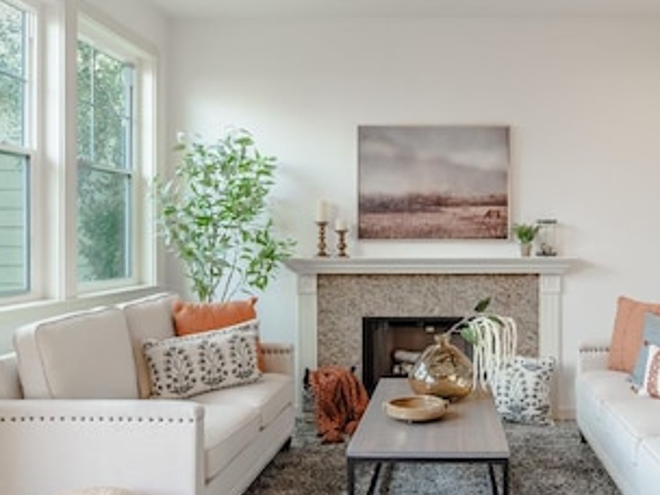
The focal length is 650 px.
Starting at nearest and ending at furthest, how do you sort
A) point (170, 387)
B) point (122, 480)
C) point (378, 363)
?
point (122, 480) < point (170, 387) < point (378, 363)

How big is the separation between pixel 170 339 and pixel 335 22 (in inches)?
98.4

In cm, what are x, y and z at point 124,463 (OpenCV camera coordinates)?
(-71, 78, 251)

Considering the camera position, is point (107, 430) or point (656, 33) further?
point (656, 33)

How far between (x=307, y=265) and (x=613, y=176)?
7.31 feet

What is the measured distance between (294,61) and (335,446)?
262 centimetres

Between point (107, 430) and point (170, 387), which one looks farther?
point (170, 387)

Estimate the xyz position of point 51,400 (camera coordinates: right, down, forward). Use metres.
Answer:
(-1.01, 0.57, 2.65)

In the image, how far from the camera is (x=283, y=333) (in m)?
4.71

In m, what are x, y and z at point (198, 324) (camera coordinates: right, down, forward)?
(-0.67, 0.41, 3.63)

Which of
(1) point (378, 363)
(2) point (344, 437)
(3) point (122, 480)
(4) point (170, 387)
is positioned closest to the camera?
(3) point (122, 480)

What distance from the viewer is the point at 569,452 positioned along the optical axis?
3.50m

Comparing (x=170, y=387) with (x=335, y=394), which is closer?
(x=170, y=387)

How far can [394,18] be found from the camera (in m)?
4.52

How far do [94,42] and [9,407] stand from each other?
238 centimetres

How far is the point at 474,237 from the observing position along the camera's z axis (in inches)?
175

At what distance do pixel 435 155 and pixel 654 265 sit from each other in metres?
1.73

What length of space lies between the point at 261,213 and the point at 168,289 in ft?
2.76

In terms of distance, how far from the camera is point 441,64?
14.7 feet

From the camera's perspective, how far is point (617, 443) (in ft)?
9.00

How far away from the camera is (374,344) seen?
475cm

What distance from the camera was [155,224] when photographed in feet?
15.3

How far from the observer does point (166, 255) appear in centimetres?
482
